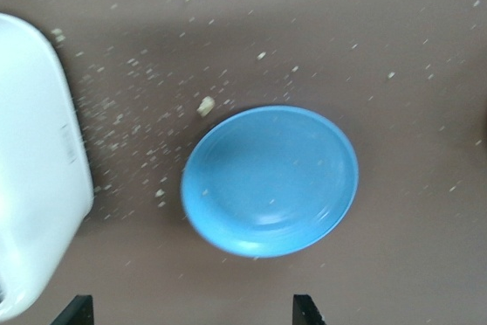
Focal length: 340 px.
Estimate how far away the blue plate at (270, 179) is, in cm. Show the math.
True span ≈ 19.8 cm
Edge pixels: (185, 209), (353, 153)
Span in the image = √((353 - 185)² + (209 - 153)²) = 177 px
Depth = focal length · true span / span in the image = 340 · 19.8 / 177 = 38.0 cm
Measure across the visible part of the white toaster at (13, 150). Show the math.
True span ≈ 25.5 cm
Edge pixels: (13, 17), (13, 316)
Span in the image = 316 - 17 = 299 px
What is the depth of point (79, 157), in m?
0.354
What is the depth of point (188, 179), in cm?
37.9
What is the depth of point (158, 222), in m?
0.432
